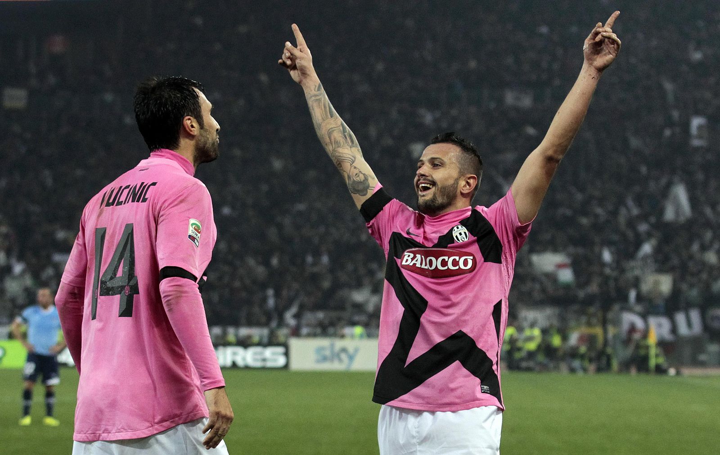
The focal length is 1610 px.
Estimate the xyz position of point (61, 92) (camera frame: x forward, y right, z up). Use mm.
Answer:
(72187, -13378, 6048)

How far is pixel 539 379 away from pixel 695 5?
122 ft

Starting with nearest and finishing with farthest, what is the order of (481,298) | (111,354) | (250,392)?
(111,354), (481,298), (250,392)

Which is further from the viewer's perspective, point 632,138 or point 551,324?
point 632,138

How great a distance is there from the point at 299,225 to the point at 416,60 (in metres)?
13.9

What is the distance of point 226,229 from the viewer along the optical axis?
64187 millimetres

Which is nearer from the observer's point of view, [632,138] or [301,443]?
[301,443]

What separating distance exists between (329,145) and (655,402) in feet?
79.5

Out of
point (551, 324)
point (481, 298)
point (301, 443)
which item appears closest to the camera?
point (481, 298)

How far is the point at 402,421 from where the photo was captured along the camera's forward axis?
6945mm

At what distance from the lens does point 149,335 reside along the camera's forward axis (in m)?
5.68

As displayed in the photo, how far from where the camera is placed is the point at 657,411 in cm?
2875

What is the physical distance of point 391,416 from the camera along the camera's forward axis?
23.1 feet

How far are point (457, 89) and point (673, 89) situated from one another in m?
9.74

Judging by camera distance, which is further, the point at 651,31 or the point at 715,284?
the point at 651,31

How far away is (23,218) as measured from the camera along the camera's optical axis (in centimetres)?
6291

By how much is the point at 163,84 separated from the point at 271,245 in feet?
185

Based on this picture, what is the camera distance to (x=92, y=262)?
607cm

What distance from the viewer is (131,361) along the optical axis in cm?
566

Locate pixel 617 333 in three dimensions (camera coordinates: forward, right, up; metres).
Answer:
(50.41, 8.06, -3.32)

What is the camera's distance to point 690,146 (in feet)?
229

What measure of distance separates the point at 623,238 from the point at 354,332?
618 inches

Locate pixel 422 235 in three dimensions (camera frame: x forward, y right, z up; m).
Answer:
(7.45, 0.29, -0.04)
